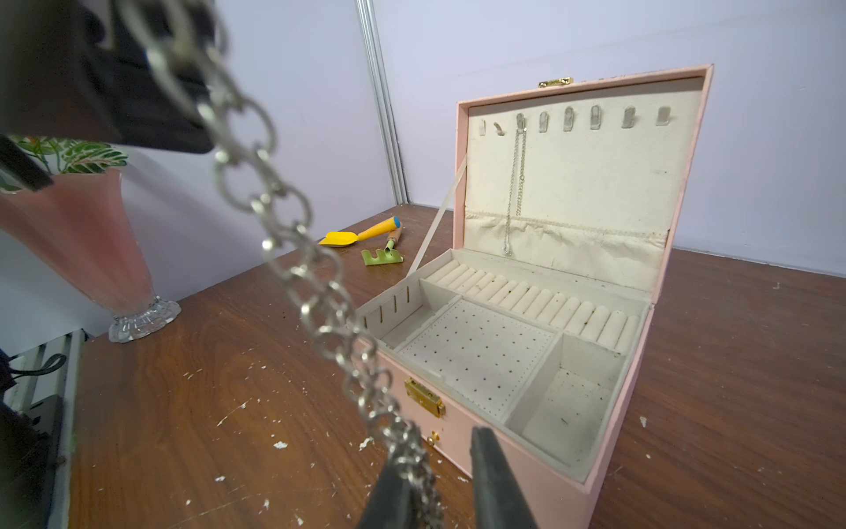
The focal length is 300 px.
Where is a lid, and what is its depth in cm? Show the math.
Pixel: (568, 197)
Edge pixels: (458, 130), (685, 184)
Size in pixels = √((685 - 458)² + (184 - 130)²) = 233 px
Real size ≈ 23.2 cm
Distance = focal length × real size / size in pixels = 300 × 23.2 / 233 = 29.9 cm
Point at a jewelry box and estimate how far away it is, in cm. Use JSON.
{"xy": [509, 331], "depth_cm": 27.2}
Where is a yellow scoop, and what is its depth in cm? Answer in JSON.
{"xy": [336, 237], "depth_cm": 71.5}
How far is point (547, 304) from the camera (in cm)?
30.8
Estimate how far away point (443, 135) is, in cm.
74.2
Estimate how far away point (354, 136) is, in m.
0.778
